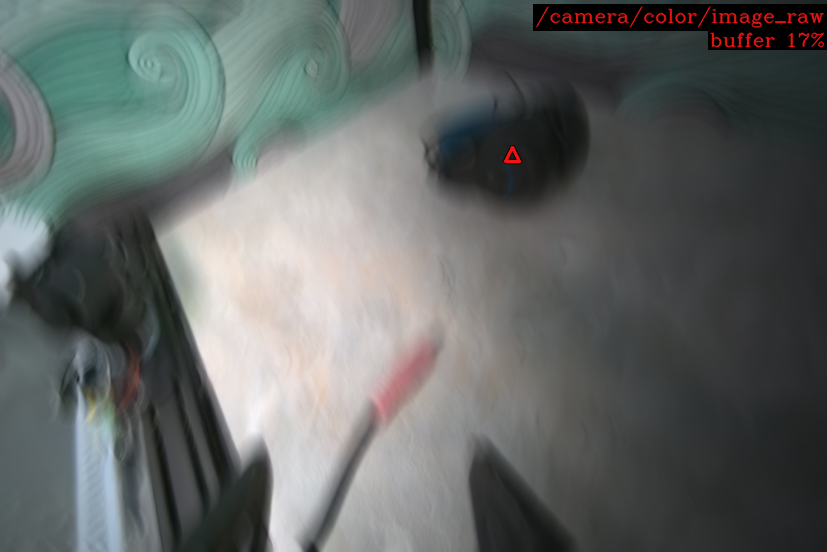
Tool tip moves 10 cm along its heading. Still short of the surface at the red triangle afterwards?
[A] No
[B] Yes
B
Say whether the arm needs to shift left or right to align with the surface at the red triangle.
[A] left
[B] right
B
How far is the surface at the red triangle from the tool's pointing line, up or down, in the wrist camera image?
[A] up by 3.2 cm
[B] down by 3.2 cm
A
